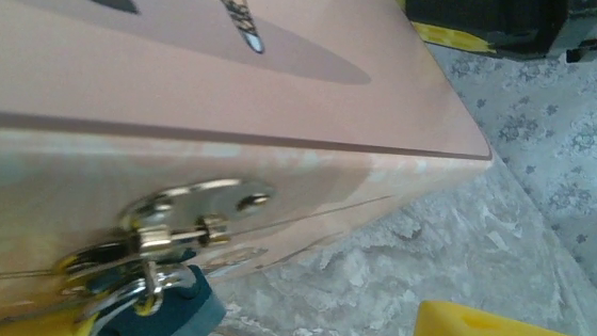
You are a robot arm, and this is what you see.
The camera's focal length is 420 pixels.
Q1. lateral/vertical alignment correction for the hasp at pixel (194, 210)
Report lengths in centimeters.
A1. Left 1.1cm / up 4.0cm.

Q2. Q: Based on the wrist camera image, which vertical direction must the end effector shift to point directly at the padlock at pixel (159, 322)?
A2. Up.

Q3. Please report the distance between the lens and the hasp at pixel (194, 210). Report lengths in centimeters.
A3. About 6.0cm.

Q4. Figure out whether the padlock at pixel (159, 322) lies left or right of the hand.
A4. Left.

